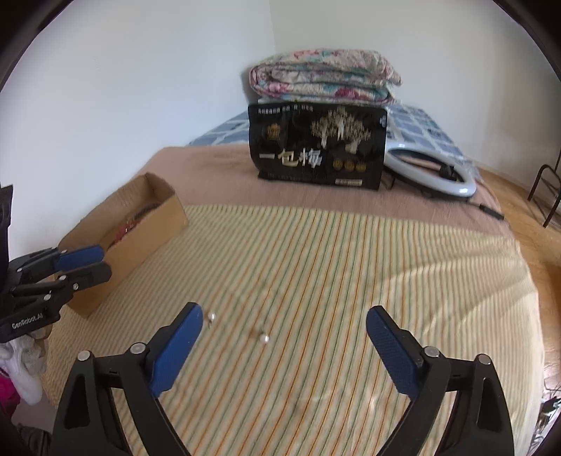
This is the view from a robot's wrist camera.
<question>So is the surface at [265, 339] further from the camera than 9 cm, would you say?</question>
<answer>yes</answer>
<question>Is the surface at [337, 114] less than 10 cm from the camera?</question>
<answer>no</answer>
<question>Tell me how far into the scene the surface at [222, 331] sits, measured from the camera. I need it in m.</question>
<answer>0.208 m.</answer>
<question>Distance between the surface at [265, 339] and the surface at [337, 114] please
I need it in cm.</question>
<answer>Around 32.8 cm, point to point.</answer>
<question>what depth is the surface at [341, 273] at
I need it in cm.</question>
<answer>Around 24.0 cm.</answer>
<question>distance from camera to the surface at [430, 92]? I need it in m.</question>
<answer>Close to 0.907 m.</answer>
